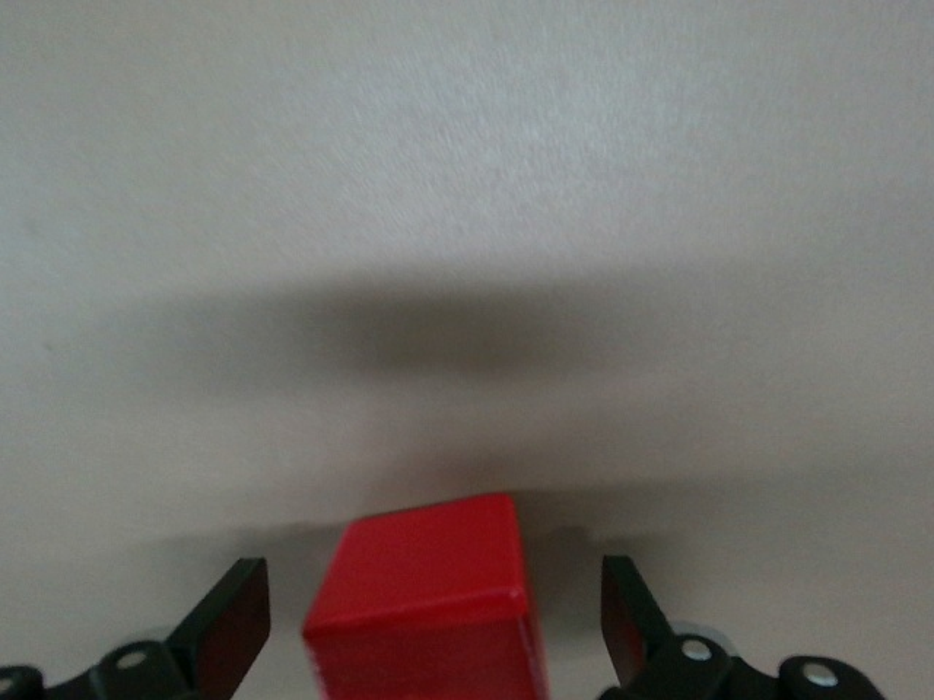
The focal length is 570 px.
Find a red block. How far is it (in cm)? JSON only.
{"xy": [423, 616], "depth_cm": 11.8}
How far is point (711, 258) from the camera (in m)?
0.148
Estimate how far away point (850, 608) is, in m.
0.169
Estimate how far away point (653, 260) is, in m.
0.148
